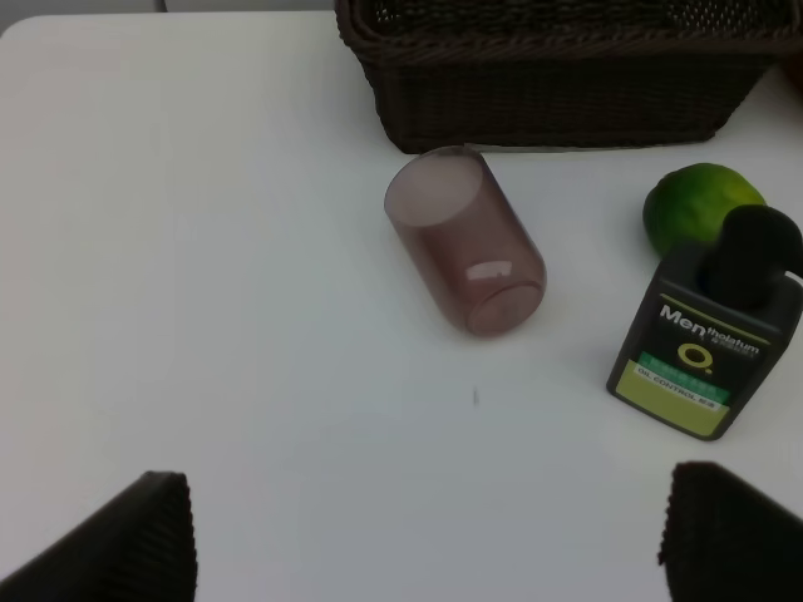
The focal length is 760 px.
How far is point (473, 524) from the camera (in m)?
0.378
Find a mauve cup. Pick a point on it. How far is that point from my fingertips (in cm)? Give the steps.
Where the fingertips would meet: at (428, 491), depth ≈ 12.4 cm
Mauve cup: at (464, 246), depth ≈ 40.8 cm
Ahead = object depth - fingertip depth = 40.8 - 12.4 = 28.4 cm
Right of the fingertips ≈ 2.7 cm
Down from the fingertips ≈ -6.2 cm
Distance = sqrt(ahead^2 + right^2 + down^2) = sqrt(28.4^2 + 2.7^2 + (-6.2)^2) = 29.2 cm
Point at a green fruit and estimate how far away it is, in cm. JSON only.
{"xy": [696, 202], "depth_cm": 44.1}
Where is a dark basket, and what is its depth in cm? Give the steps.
Location: (565, 95)
Edge pixels: (365, 77), (760, 77)
Span in the image = 760 - 365 = 395 px
Actual span ≈ 24.6 cm
Depth = focal length * actual span / span in the image = 760 * 24.6 / 395 = 47.3 cm
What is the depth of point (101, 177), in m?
0.513
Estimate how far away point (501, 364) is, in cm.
43.3
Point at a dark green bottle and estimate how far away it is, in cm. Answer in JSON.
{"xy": [704, 359], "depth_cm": 35.2}
